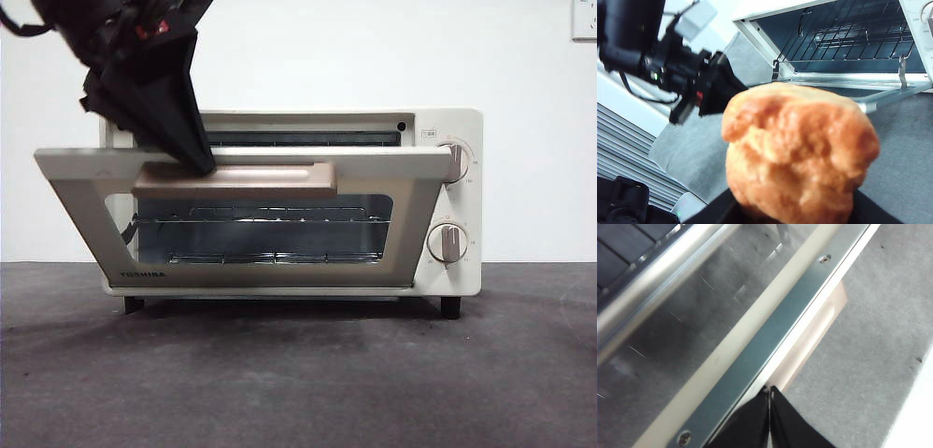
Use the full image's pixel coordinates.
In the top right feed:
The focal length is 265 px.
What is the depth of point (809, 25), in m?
0.530
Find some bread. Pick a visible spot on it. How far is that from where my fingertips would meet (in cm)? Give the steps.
Where the fingertips would meet: pixel (792, 181), depth ≈ 12.3 cm
Bread: pixel (797, 153), depth ≈ 7.6 cm
Ahead = object depth - fingertip depth = 7.6 - 12.3 = -4.7 cm
Right of the fingertips ≈ 0.1 cm
Down from the fingertips ≈ -1.9 cm
Straight-line distance = √(ahead² + right² + down²) = √((-4.7)² + 0.1² + (-1.9)²) = 5.1 cm
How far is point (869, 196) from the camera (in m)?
0.352
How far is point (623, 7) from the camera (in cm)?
28.9
